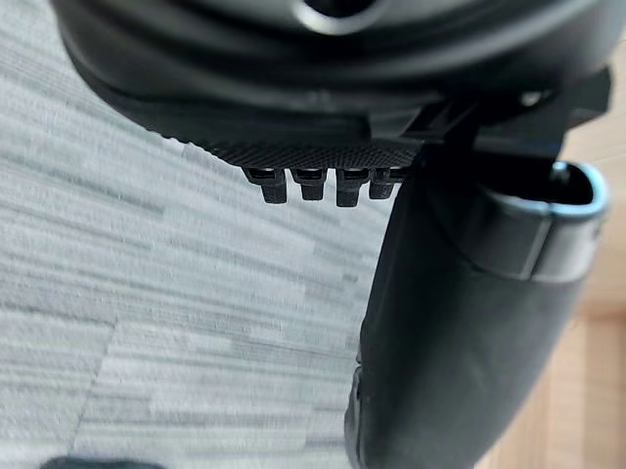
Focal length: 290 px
### From the camera, how far is point <42, 138>, in cm? Roughly is fine.
43 cm from the camera.

### From the camera, how far is point <383, 382>, in cm? Roughly is fine.
6 cm from the camera.

### From the camera, how far is point <408, 446>, in cm? Roughly is fine.
6 cm from the camera.

### From the camera, how far is point <356, 436>, in cm? Roughly is fine.
8 cm from the camera.

